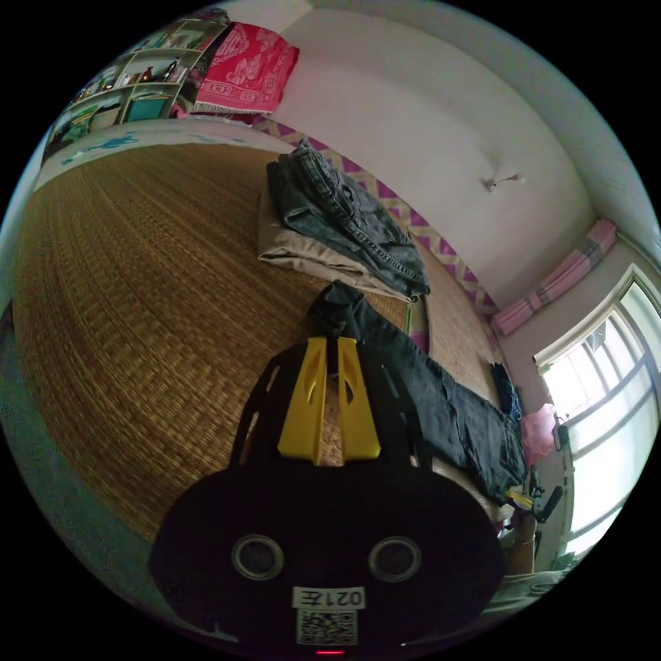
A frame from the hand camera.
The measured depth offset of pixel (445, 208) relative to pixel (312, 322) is 1.21 m.
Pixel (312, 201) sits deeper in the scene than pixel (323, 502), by 0.23 m.
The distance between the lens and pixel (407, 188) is 1.47 m.
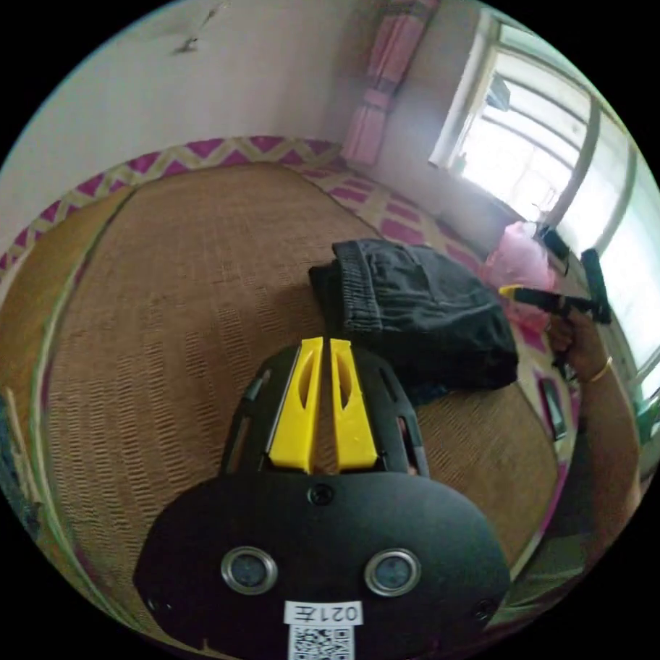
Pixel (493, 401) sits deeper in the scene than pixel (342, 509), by 0.20 m.
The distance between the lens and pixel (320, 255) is 0.40 m.
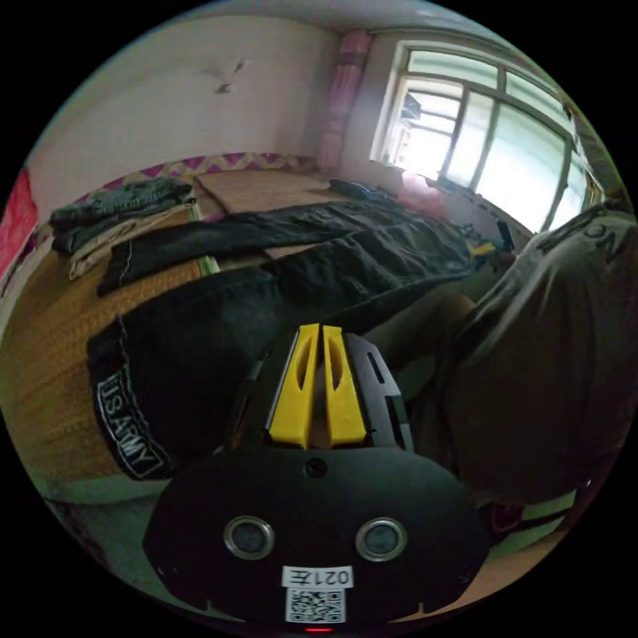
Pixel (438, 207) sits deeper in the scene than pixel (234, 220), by 0.75 m.
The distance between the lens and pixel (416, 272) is 0.39 m.
